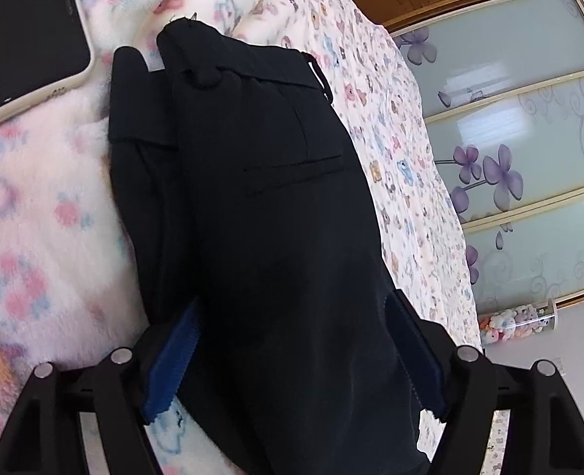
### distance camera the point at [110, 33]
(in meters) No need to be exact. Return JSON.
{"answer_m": 0.09}

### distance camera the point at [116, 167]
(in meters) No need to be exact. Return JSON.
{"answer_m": 0.09}

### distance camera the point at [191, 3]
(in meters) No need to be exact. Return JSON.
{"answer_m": 0.13}

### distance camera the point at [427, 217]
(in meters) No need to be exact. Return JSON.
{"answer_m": 0.68}

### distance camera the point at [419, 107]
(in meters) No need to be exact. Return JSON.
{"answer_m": 0.98}

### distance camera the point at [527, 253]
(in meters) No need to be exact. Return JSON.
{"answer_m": 1.78}

